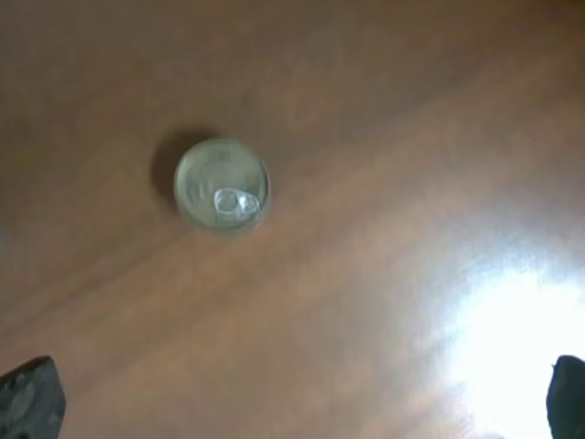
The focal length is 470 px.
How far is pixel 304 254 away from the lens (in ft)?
1.369

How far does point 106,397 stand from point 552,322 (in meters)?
0.411

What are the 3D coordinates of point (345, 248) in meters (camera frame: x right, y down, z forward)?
(0.048, 0.026, 0.419)

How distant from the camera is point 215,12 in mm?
403

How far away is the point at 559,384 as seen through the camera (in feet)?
0.293

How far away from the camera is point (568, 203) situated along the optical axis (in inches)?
16.97

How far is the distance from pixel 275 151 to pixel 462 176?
6.75 inches

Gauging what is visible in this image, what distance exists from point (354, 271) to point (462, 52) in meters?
0.222

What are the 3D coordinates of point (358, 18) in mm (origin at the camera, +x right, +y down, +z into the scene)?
(59, -179, 411)

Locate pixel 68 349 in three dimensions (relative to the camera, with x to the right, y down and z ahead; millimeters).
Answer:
(-191, 111, 408)

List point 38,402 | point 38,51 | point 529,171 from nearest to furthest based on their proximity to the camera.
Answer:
1. point 38,402
2. point 38,51
3. point 529,171

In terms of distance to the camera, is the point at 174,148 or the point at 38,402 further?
the point at 174,148

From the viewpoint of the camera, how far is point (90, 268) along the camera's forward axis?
406 mm

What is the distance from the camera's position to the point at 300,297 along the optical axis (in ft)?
1.375

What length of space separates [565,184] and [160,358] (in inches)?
15.82

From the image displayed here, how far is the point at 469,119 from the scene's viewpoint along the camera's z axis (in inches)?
16.59

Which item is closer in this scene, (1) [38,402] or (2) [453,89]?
(1) [38,402]

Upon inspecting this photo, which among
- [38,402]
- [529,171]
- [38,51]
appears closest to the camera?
[38,402]

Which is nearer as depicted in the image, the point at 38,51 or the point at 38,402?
the point at 38,402

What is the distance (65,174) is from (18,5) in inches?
5.74

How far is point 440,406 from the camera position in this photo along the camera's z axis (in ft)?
1.417

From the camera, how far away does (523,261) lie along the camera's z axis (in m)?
0.431

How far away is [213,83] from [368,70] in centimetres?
13.7
